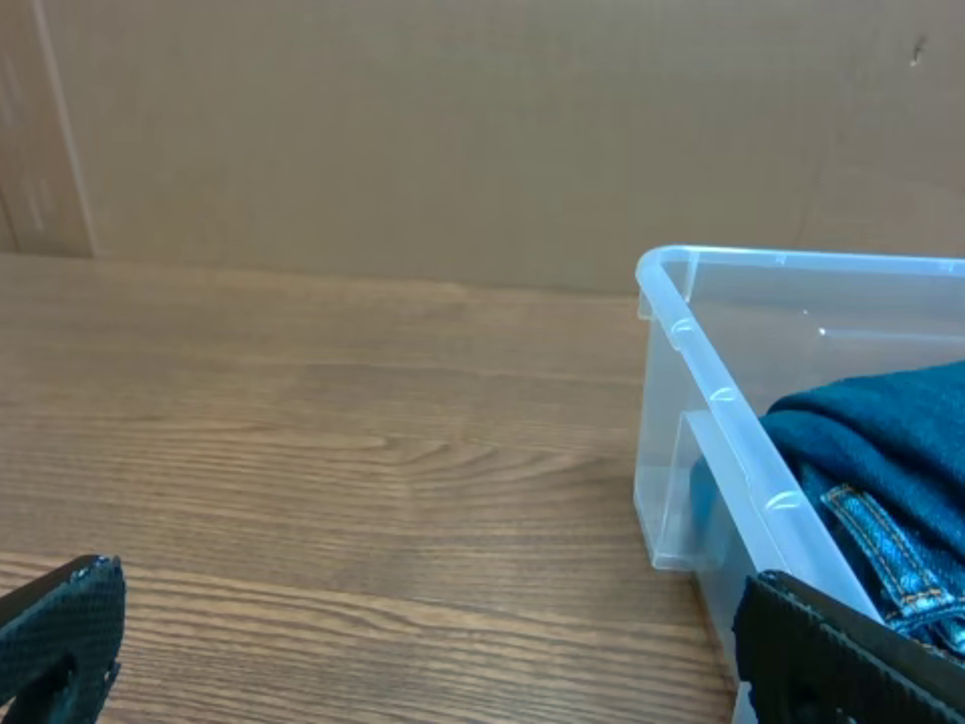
<question>Left or right: which way must the jaws travel to line up with the blue cloth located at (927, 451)?</question>
<answer>Right</answer>
<question>how far ahead of the gripper tips is the blue cloth along its axis</question>
<answer>101 millimetres</answer>
